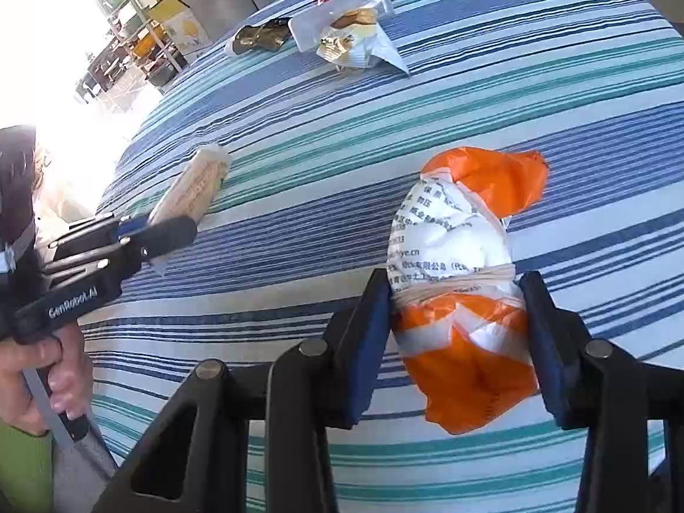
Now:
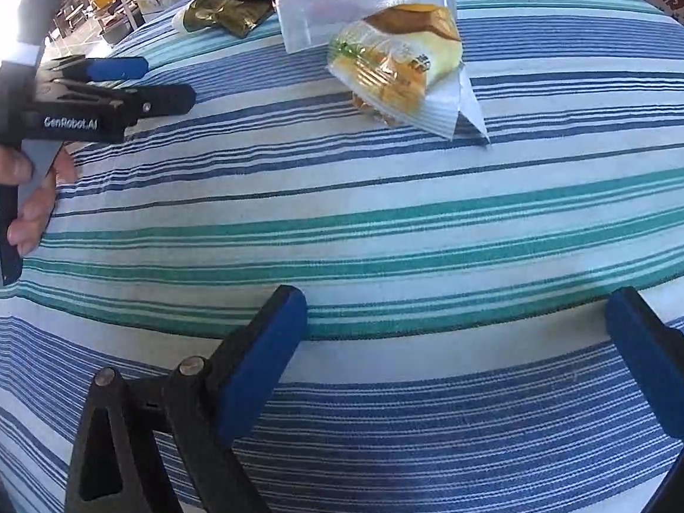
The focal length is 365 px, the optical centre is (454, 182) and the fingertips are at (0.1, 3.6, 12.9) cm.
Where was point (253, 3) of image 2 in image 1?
[279, 28]
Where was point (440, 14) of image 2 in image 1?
[362, 13]
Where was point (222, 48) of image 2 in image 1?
[262, 61]
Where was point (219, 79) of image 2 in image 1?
[264, 79]
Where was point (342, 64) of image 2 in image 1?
[322, 50]
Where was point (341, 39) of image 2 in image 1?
[321, 37]
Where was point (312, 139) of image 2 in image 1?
[319, 95]
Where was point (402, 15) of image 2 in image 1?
[345, 19]
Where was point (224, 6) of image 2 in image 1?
[259, 33]
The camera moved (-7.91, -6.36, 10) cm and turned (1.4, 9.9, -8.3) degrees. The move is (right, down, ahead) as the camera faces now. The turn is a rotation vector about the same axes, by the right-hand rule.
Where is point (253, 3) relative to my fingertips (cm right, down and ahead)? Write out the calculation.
Same point in image 1: (279, 28)
Lens distortion: too large to triangulate
Depth by eye: about 22.5 cm
Right of the camera: about -15.4 cm
Down from the camera: about -13.7 cm
From the fingertips = (right, down, depth) - fingertips = (-15.4, -13.7, 22.5) - (0.1, 3.6, 12.9) = (-15.5, -17.3, 9.6) cm
Is that point where the fingertips would close? no
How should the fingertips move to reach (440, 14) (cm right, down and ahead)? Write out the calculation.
Same point in image 1: (362, 13)
Lens distortion: too large to triangulate
Depth by eye: about 11.7 cm
Right of the camera: about -0.5 cm
Down from the camera: about -5.8 cm
From the fingertips = (right, down, depth) - fingertips = (-0.5, -5.8, 11.7) - (0.1, 3.6, 12.9) = (-0.6, -9.4, -1.2) cm
Is that point where the fingertips would close? no
